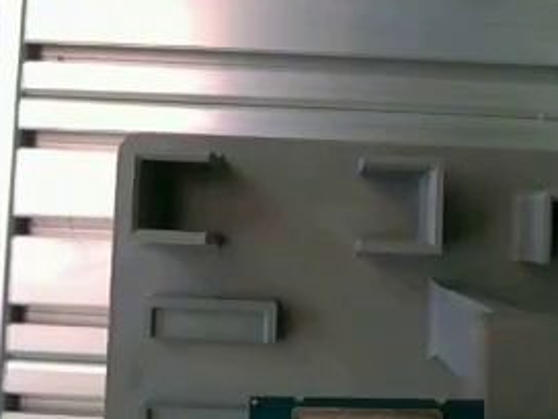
The point at (66, 105) is it farther from camera than the point at (534, 255)? (yes/no) -> yes
Estimate depth: the point at (167, 118). Report lengths in metres. A rough figure will do. -> 0.38 metres
What's the camera's distance to the point at (275, 294), in metres? A rough figure will do. -> 0.36 metres
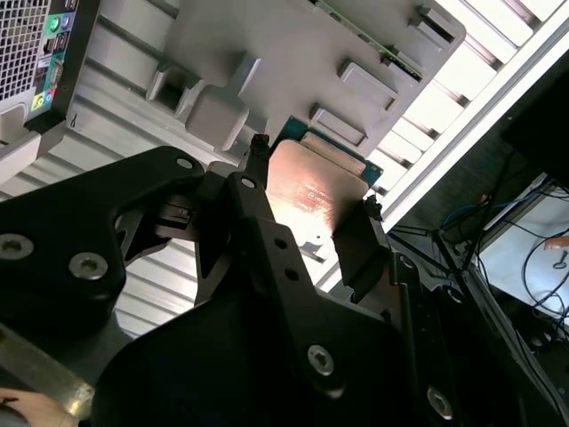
The point at (286, 184) is it farther from camera than the point at (547, 217)? (yes/no) -> no
Estimate depth: the point at (482, 49). Report lengths in metres. A rough figure will do. -> 0.31 metres
What's the camera's distance to the point at (429, 325), in metres? A rough figure will do. -> 0.09 metres
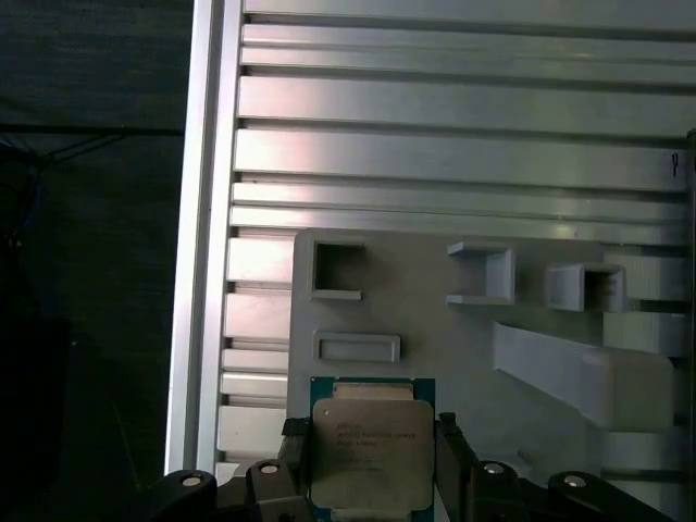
The point at (158, 405) is it farther from camera than the point at (598, 274)? (yes/no) -> yes
Estimate depth: the point at (315, 381). Report lengths in metres. A rough figure will do. -> 0.17 metres
What's the camera's distance to the point at (654, 174), in metres? A rough figure will do. -> 0.31 metres
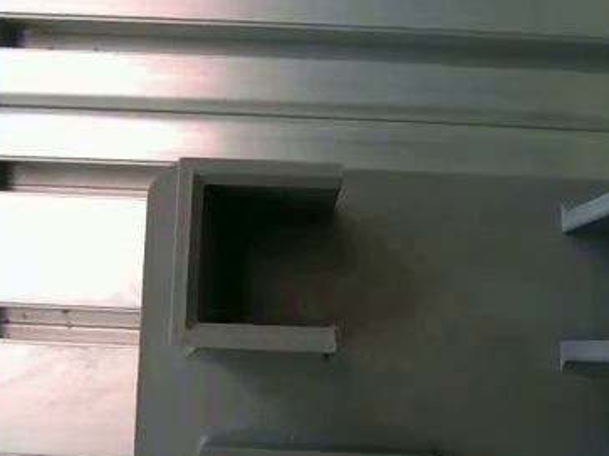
Estimate depth: the point at (383, 39). Report lengths in metres. A rough figure will do. -> 0.19 metres
What's the camera's distance to the point at (166, 423), in metres? A rough figure will do. -> 0.16 metres
